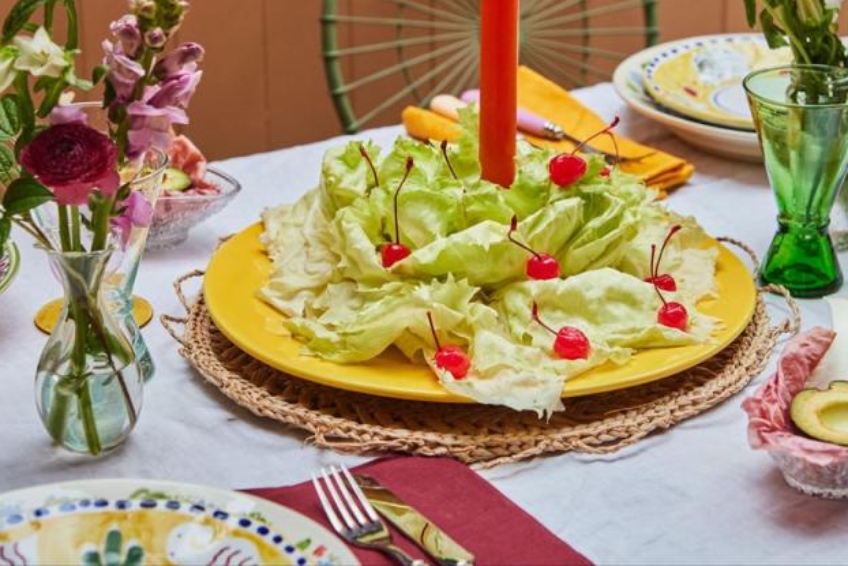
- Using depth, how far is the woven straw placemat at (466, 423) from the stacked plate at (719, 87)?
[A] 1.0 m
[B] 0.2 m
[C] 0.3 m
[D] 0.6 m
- D
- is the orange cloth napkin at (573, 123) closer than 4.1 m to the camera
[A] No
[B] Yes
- B
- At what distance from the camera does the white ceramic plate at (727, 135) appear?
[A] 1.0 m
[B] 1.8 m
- B
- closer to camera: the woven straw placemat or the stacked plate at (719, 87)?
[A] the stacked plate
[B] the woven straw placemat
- B
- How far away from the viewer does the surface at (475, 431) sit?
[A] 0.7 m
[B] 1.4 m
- B
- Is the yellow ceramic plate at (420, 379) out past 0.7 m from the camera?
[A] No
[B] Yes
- B
